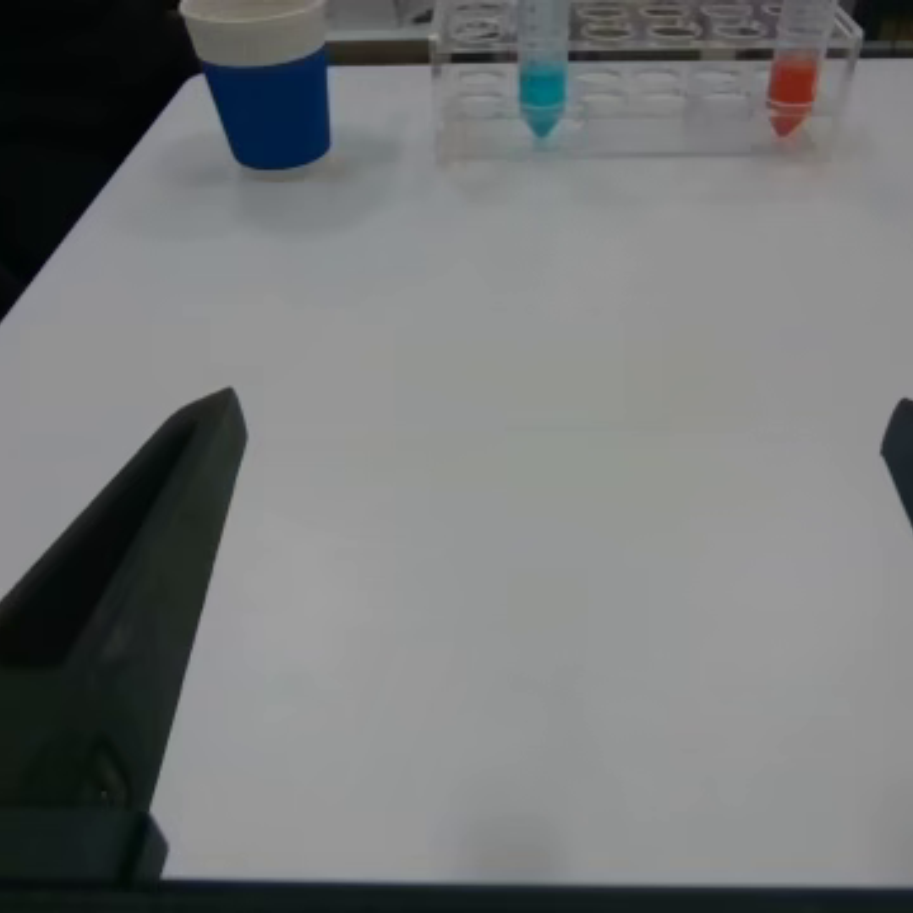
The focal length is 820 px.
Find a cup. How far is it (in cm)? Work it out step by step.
Position in the image: (244, 67)
Edge pixels: (211, 86), (325, 83)
Apparent span = √((325 − 211)² + (86 − 83)²) = 114 px
True span ≈ 6.1 cm
Depth = focal length × true span / apparent span = 820 × 6.1 / 114 = 43.9 cm
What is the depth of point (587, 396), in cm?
34.0
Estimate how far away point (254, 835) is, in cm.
21.6
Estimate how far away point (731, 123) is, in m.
0.521
